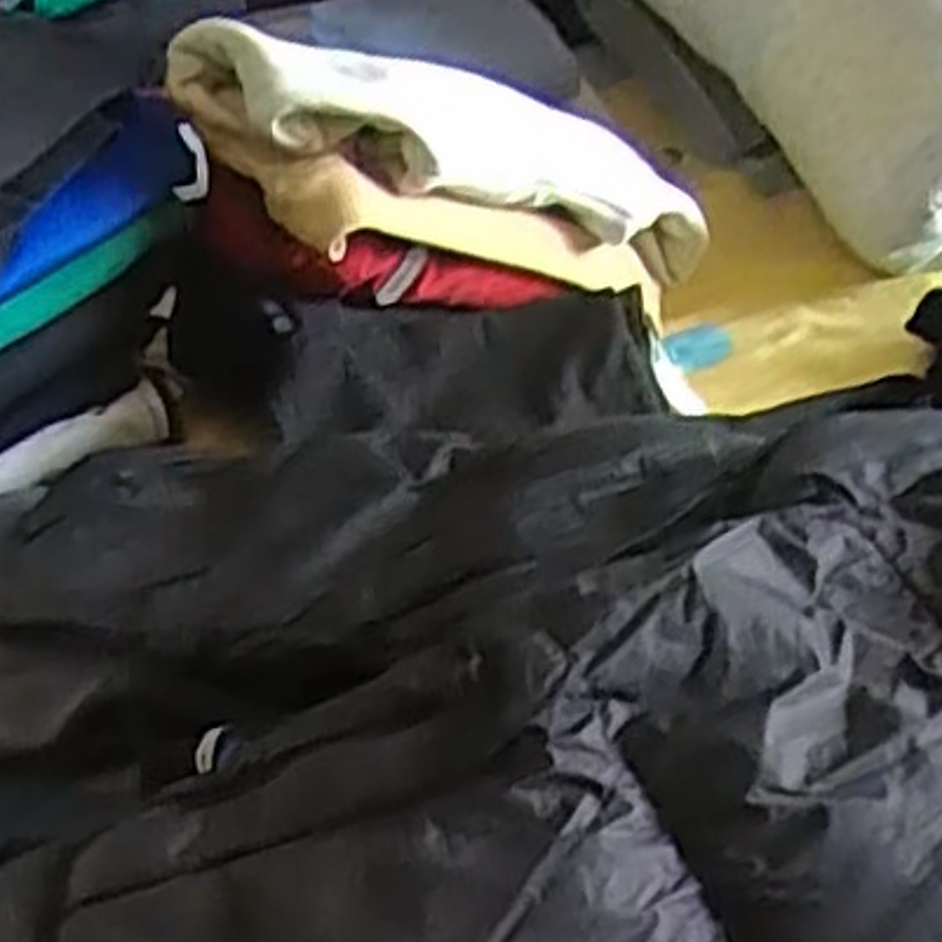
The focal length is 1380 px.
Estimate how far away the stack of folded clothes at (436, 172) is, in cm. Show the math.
Edges: (174, 104), (706, 216)
Actual size ≈ 37.2 cm
Apparent size = √((706 − 174)² + (216 − 104)²) = 544 px
Depth = focal length × actual size ÷ apparent size = 1380 × 37.2 ÷ 544 = 94.4 cm
